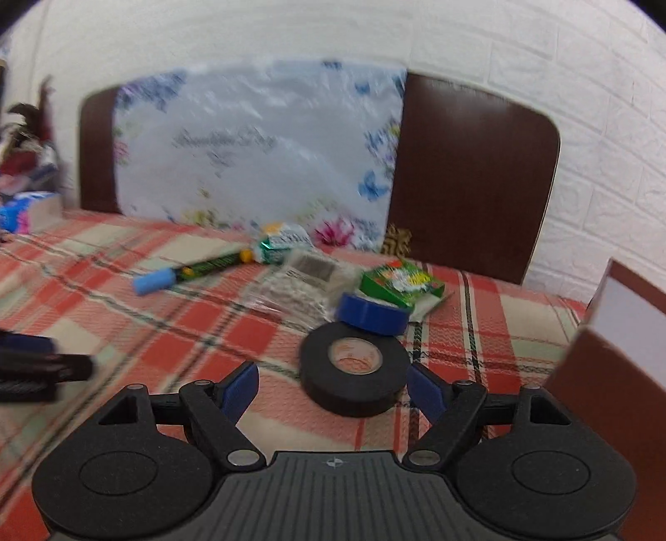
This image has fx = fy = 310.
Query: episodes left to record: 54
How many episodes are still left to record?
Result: There are 54 episodes left to record.
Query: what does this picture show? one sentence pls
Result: A robot gripper facing a few small items, including tape rolls and packets, on a plaid-covered table.
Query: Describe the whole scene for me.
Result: A gripper with black arms and blue-tipped fingers reaches over a table covered in a red plaid cloth, with a roll of black tape ahead of it. Around the tape are a smaller blue roll, a green packet, a clear plastic bag and a patterned tube with a blue cap. Behind the table are a dark brown chair back partly covered by a floral sheet and a white brick-patterned wall.
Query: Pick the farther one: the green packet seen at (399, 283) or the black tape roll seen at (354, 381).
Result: The green packet
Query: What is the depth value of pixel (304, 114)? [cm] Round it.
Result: Approximately 32 cm
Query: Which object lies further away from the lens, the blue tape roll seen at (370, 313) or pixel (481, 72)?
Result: Pixel (481, 72)
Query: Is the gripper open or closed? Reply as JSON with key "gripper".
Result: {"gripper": "open"}
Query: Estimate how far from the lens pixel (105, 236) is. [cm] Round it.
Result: Approximately 33 cm
